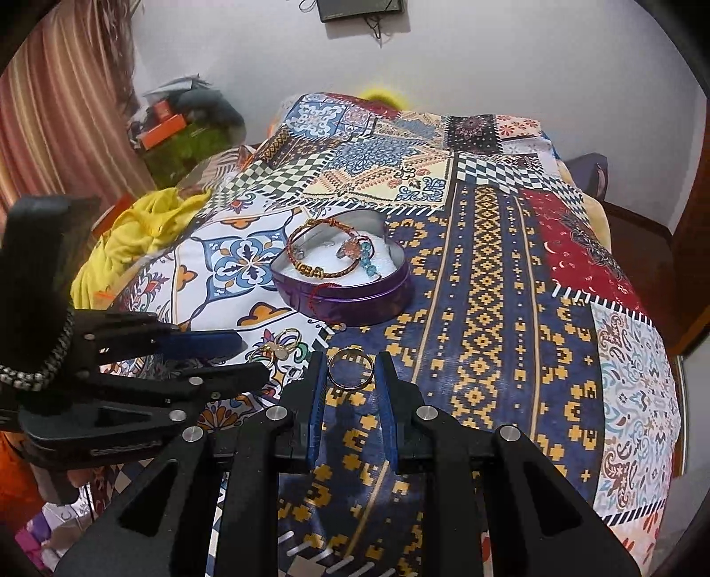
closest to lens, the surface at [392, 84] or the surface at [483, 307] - The surface at [483, 307].
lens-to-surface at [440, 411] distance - 78 mm.
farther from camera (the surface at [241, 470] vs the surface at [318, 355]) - The surface at [318, 355].
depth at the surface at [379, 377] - 105 mm.
